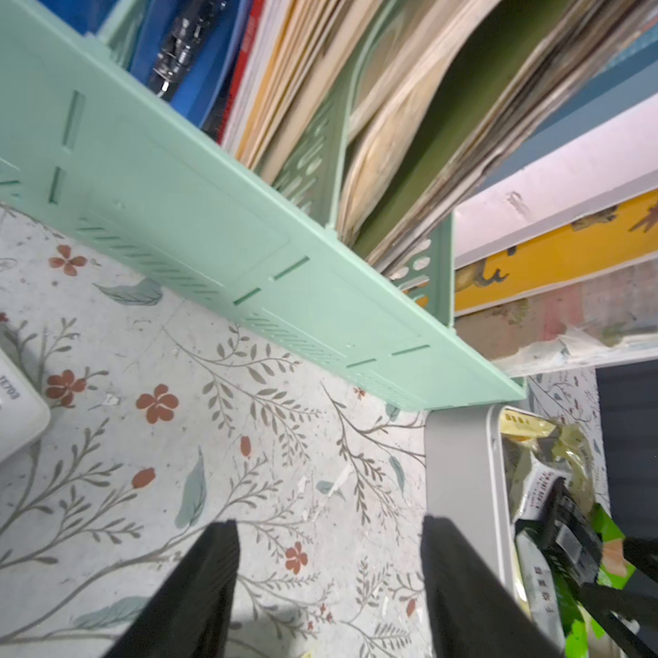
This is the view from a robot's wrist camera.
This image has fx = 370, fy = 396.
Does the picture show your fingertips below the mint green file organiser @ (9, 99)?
yes

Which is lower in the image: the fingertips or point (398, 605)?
point (398, 605)

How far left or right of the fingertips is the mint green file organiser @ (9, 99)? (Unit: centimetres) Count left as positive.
8.9

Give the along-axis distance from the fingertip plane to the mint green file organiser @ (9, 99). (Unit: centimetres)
5.8

